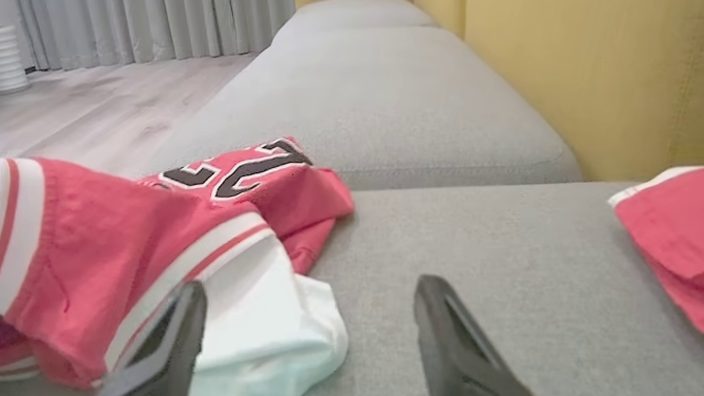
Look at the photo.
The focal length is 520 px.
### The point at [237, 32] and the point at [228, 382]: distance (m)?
3.688 m

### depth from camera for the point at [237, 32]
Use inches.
142.4 in

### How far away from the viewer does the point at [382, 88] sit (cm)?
81.5 cm

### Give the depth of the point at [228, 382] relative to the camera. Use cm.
20.9 cm

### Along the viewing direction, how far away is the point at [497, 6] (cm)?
121.2 cm

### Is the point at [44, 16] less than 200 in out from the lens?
yes

